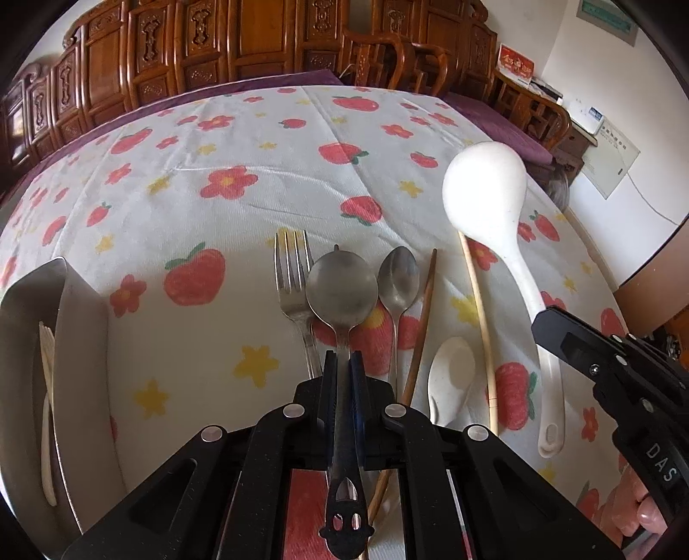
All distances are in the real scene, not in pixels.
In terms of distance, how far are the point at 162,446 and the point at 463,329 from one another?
207 mm

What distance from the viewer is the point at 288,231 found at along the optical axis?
0.19 meters

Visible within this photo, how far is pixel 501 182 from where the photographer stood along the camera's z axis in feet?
0.32

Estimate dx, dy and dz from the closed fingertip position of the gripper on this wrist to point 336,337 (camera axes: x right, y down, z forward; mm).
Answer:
(-4, -10, 14)

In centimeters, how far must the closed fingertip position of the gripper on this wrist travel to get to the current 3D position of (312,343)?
3.0

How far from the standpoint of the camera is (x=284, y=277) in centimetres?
17.3

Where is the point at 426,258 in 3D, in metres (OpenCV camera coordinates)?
(0.063, -0.027, 0.197)

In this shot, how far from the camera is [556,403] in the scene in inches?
3.60

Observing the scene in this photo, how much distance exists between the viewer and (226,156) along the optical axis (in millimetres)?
241

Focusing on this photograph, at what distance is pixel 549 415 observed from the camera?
94mm

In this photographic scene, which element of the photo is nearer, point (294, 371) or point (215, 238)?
point (294, 371)

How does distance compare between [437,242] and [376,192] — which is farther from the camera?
[376,192]

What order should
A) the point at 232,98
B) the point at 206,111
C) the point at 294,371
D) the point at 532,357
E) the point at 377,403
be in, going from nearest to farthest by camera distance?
1. the point at 377,403
2. the point at 294,371
3. the point at 532,357
4. the point at 206,111
5. the point at 232,98

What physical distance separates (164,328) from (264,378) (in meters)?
0.08

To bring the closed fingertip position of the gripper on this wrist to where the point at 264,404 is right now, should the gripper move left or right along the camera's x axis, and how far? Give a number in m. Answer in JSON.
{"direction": "left", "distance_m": 0.043}

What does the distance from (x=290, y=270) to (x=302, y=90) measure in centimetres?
40.7

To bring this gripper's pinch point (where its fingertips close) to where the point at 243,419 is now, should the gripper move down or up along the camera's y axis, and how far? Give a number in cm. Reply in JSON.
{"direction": "down", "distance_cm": 3.4}

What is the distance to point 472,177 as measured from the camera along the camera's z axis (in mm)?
105

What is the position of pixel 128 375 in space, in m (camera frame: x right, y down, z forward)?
(-0.139, 0.053, 0.122)

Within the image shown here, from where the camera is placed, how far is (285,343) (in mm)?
151

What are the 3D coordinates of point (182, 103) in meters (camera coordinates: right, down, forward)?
(-0.538, -0.631, 0.587)

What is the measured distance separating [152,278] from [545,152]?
3.952ft

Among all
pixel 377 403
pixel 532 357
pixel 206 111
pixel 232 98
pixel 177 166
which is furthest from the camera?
pixel 232 98

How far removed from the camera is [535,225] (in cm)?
25.3

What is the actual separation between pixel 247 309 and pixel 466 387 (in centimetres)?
13.9

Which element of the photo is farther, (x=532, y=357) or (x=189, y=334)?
(x=532, y=357)

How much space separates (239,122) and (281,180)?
169 mm
